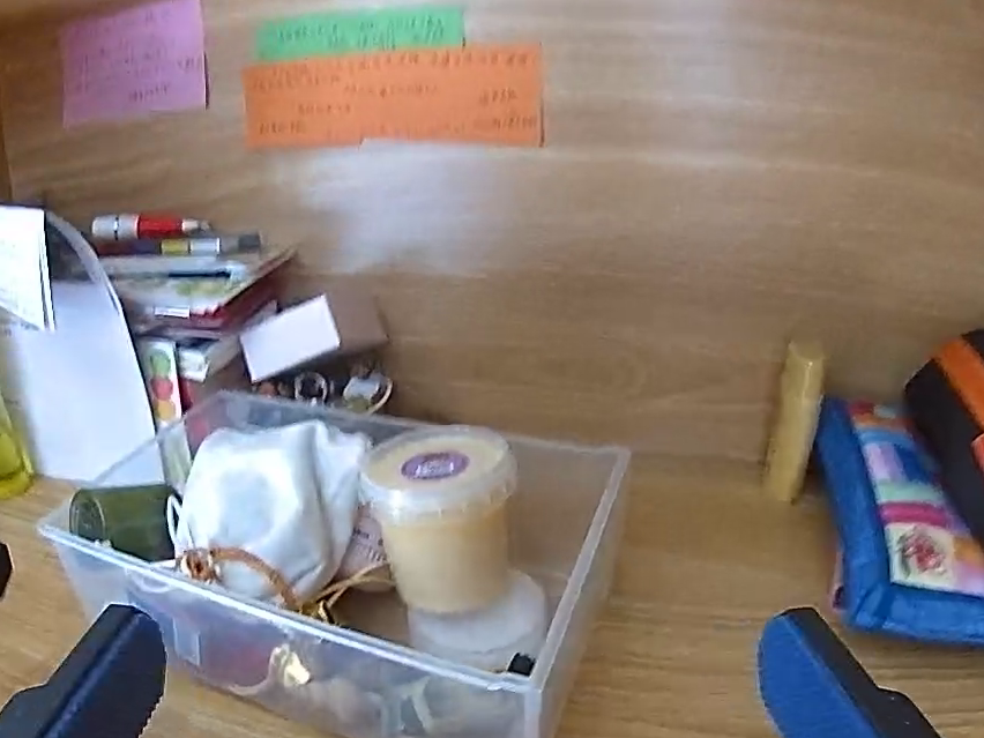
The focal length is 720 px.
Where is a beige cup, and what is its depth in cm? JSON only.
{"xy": [440, 490], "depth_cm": 28.6}
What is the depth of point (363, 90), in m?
0.43
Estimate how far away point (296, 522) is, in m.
0.30
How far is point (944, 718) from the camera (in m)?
0.26
